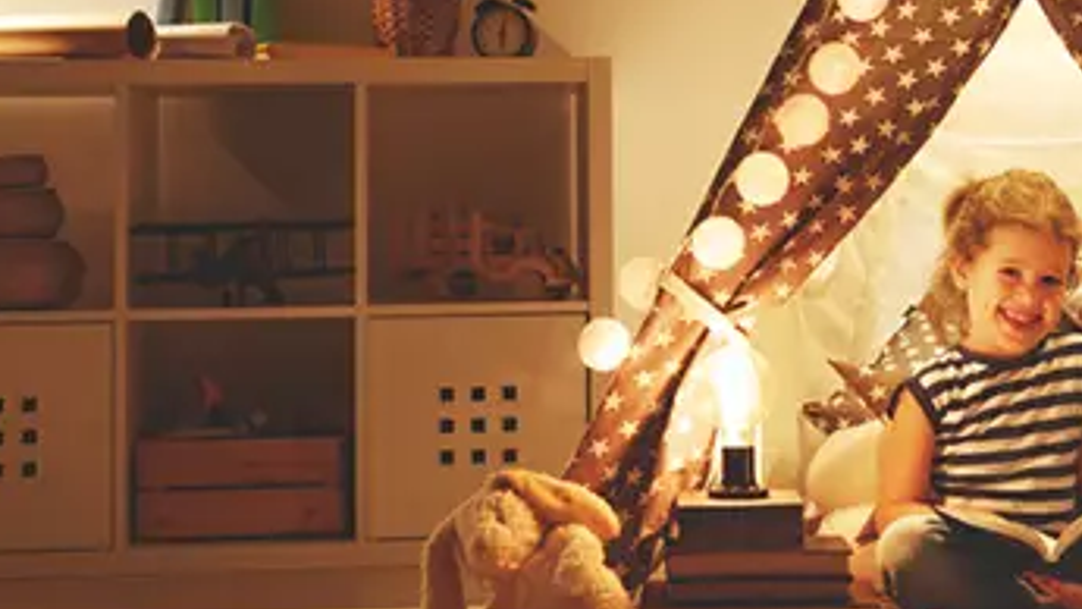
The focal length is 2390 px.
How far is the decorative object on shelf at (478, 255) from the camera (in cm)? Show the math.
Edge pixels: (396, 265), (579, 265)
Actual size ≈ 26.6 cm
Apparent size = 579 − 396 = 183 px
Distance from the camera = focal length × actual size / apparent size = 2390 × 26.6 / 183 = 347.4 cm
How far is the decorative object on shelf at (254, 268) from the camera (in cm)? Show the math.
Edge pixels: (128, 262), (353, 262)
Actual size ≈ 34.3 cm
Apparent size = 353 − 128 = 225 px
Distance from the camera = focal length × actual size / apparent size = 2390 × 34.3 / 225 = 364.3 cm
